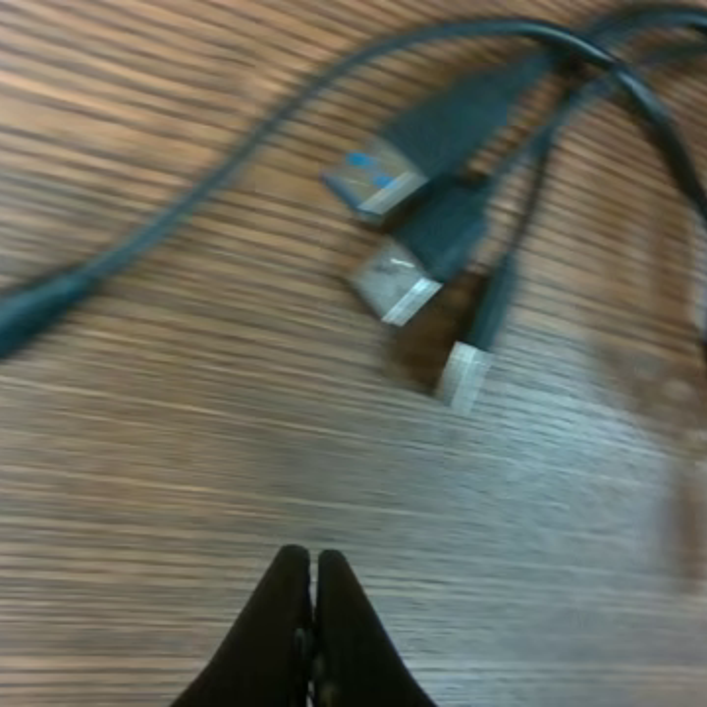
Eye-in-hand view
Operator: In a mirror-image copy of this photo, is the smaller plug located at (18,315) to the left or right of the black plug located at (425,256)?
Robot: right
Operator: Which side of the smaller plug located at (18,315) needs a block so the black plug located at (425,256) can't slide sideways into it, right or left, from the camera's view?
Robot: right
